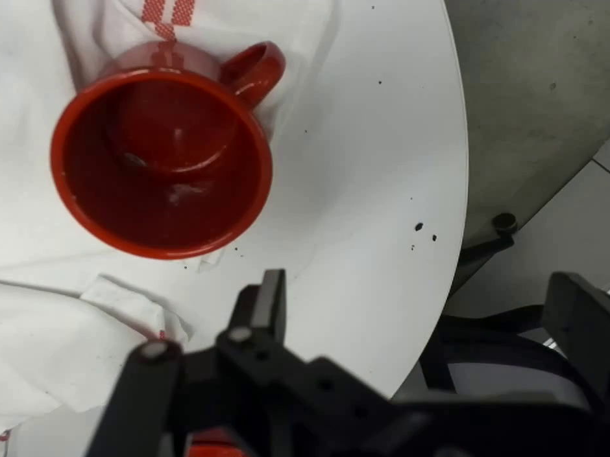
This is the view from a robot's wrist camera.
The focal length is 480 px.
<question>Does the right side of the frame lie nearer to the red mug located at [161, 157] than the left side does?
(A) no (B) yes</question>
<answer>A</answer>
<question>When the red mug is dragged toward the photo's centre, which side of it trails, left or right?
(A) right (B) left</question>
<answer>B</answer>
